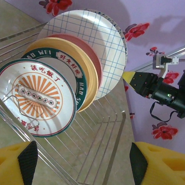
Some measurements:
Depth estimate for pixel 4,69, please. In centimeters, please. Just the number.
28.0
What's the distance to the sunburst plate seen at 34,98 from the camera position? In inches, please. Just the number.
12.3
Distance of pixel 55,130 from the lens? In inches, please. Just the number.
13.1
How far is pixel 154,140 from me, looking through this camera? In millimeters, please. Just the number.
779
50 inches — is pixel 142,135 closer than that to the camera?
Yes.
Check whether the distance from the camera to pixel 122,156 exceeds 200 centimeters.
No.
